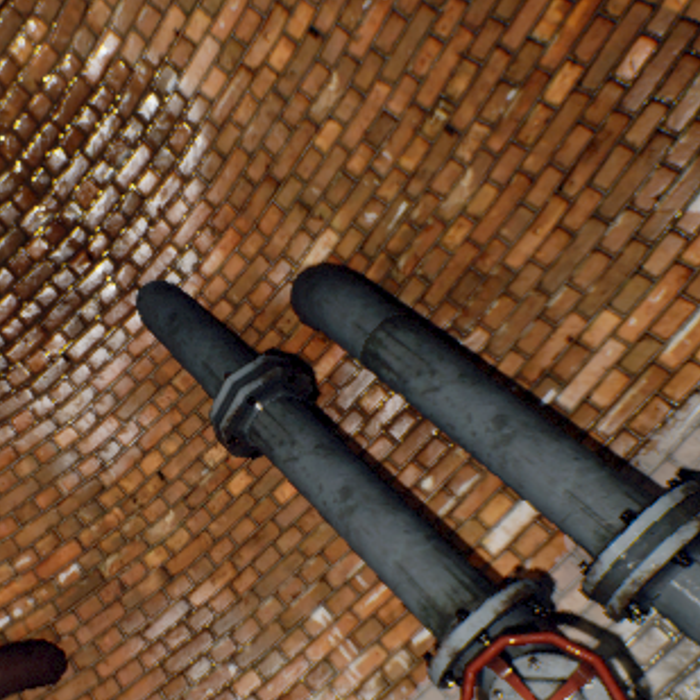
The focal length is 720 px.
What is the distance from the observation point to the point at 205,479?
350 centimetres

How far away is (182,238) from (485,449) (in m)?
1.79

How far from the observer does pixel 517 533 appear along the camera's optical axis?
3.17 m

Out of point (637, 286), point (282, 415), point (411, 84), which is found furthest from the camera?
point (411, 84)

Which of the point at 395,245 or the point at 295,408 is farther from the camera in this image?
the point at 395,245

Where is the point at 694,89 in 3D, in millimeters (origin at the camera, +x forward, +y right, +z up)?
(3265, 1261, 966)

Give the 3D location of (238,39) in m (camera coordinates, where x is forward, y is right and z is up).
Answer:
(3.37, -0.53, 1.36)

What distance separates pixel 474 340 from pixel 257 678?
1819 mm

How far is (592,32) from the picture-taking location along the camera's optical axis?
3389 millimetres

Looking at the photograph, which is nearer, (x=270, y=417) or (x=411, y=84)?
(x=270, y=417)

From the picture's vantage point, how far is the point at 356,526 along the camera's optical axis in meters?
2.60

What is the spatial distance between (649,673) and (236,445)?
177cm

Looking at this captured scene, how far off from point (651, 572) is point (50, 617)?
8.42 ft

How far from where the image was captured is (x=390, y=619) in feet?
10.4

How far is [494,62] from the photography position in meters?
3.47

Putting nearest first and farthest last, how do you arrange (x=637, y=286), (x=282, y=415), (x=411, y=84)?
(x=282, y=415) < (x=637, y=286) < (x=411, y=84)

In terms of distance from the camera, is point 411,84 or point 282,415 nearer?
point 282,415

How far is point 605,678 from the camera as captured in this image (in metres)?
1.89

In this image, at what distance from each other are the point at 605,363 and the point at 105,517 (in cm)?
235

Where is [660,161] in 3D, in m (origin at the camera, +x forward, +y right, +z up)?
(3.29, 1.17, 0.71)

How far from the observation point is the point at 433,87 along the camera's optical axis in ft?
11.5

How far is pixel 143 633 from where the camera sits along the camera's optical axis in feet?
10.6

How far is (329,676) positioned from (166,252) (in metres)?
2.12
